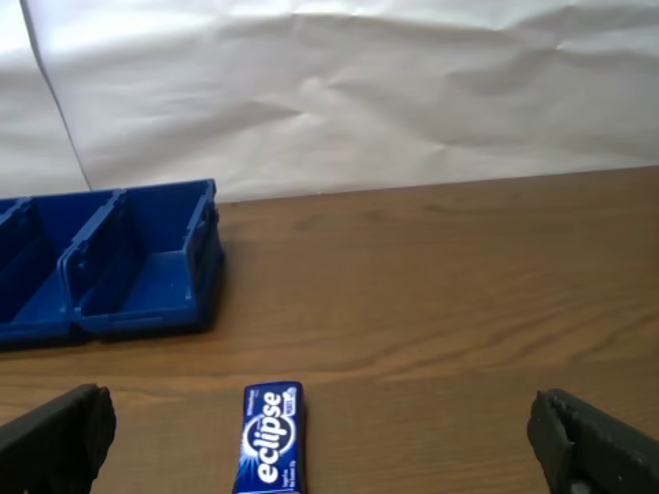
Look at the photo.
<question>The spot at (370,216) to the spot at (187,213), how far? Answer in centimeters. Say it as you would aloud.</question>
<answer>Twenty-one centimetres.</answer>
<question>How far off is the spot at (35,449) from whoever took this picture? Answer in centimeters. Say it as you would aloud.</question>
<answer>Seven centimetres.</answer>
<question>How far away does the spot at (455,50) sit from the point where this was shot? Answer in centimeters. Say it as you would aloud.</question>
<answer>Fifty-two centimetres.</answer>
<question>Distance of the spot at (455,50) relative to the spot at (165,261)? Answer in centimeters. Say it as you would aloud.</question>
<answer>Forty centimetres.</answer>
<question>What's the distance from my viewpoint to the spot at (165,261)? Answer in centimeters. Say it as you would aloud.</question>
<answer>Forty-eight centimetres.</answer>
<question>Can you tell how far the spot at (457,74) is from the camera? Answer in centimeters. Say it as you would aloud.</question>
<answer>Fifty-three centimetres.</answer>
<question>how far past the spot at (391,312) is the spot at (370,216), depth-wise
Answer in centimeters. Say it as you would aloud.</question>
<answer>Sixteen centimetres.</answer>
